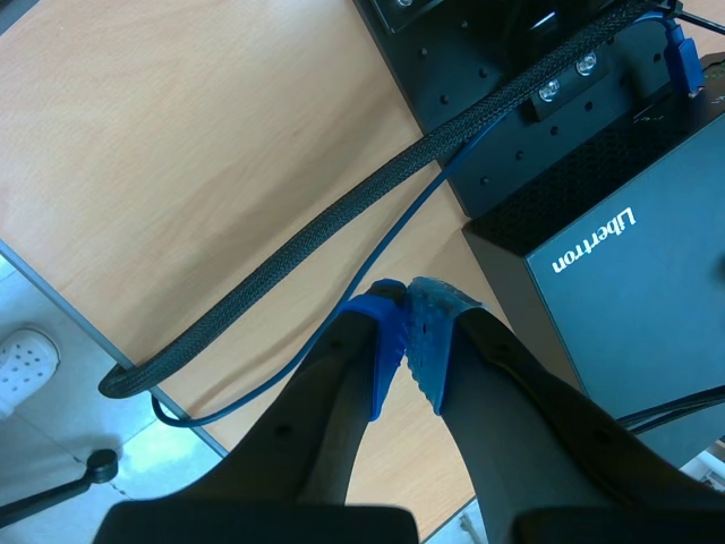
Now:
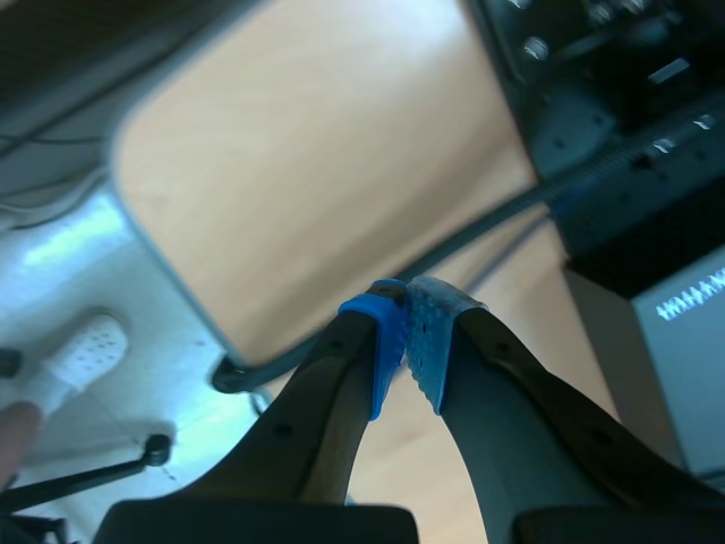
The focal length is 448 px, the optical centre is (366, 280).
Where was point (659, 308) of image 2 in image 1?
[554, 264]
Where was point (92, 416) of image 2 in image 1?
[25, 439]
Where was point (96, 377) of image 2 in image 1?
[24, 398]
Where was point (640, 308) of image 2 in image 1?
[535, 266]
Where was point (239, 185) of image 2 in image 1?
[95, 167]
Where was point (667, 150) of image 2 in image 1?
[551, 97]
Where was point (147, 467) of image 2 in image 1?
[93, 485]
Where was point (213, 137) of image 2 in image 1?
[54, 114]
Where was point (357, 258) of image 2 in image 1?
[242, 239]
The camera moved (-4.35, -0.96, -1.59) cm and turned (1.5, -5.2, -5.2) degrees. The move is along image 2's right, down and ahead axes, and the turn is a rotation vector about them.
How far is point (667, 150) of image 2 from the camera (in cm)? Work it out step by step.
In image 1: (551, 97)
Lens distortion: small
Without the rotation = (551, 97) rotated by (-1.5, 5.2, 5.2) degrees = (615, 123)
Disparity in x = 615 − 667 = -52 px
Pixels from centre = 615 − 366 = 249 px
Depth = (focal length × move right − pixels from centre × move ahead) / disparity = (448 × (-4.35) − 249 × (-1.59)) / (-52) = (-1948.8 − (-395.91)) / (-52) = -1552.89 / (-52) = 29.9 cm
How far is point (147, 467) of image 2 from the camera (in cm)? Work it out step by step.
In image 1: (93, 485)
Lens distortion: small
Without the rotation = (93, 485) rotated by (-1.5, 5.2, 5.2) degrees = (126, 466)
Disparity in x = 126 − 147 = -21 px
Pixels from centre = 126 − 366 = -240 px
Depth = (focal length × move right − pixels from centre × move ahead) / disparity = (448 × (-4.35) − (-240) × (-1.59)) / (-21) = (-1948.8 − 381.6) / (-21) = -2330.4 / (-21) = 111.0 cm
